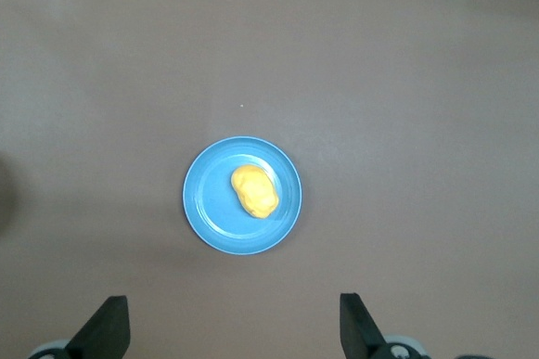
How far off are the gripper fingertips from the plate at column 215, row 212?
Roughly 44.5cm.
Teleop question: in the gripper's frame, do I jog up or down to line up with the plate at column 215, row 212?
Down.
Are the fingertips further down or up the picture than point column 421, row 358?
Up.
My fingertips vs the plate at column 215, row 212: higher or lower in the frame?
Lower.
